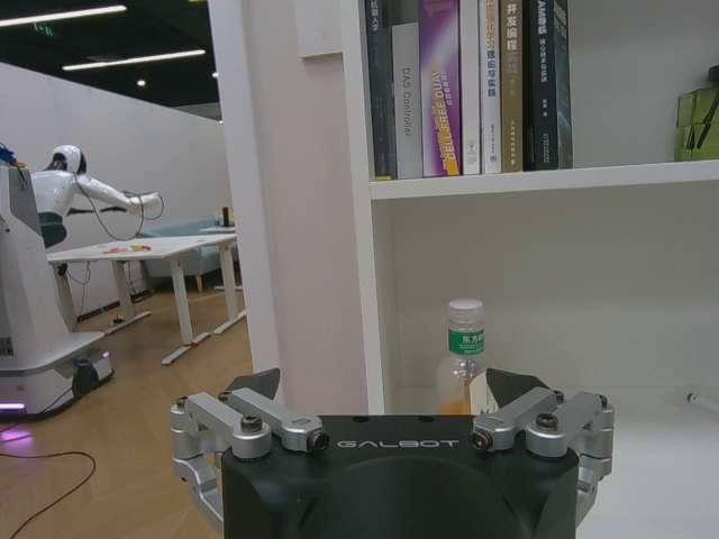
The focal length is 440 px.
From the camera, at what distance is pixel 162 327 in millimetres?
3537

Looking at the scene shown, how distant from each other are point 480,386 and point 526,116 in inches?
11.49

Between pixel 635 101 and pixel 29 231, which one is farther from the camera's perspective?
pixel 29 231

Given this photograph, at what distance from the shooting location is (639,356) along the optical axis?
702 millimetres

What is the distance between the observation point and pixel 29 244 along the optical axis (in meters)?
2.145

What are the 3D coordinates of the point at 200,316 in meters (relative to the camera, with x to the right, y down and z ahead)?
(-1.349, 0.300, 3.784)

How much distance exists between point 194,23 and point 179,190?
5.511 ft

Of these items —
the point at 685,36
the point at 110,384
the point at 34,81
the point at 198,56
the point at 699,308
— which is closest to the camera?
the point at 685,36

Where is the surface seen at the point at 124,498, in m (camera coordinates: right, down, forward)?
(-0.859, 0.784, 1.637)

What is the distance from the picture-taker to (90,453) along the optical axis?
6.334 ft

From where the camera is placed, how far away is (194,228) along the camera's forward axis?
439.2cm

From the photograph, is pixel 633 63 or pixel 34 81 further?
pixel 34 81

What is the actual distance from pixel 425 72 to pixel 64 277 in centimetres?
329.4

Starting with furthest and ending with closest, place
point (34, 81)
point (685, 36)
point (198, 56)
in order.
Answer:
point (198, 56), point (34, 81), point (685, 36)

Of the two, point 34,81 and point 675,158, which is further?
point 34,81

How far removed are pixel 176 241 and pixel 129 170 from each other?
4.715 ft

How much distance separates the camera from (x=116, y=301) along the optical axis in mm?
4172

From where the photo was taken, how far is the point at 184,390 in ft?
7.975

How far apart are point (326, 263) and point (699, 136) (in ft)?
1.785

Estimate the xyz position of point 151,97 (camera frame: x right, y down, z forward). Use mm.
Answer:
(-2536, -2201, 5414)

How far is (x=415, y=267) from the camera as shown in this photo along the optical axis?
714mm

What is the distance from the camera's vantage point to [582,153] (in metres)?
0.641

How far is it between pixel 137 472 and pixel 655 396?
5.961 feet
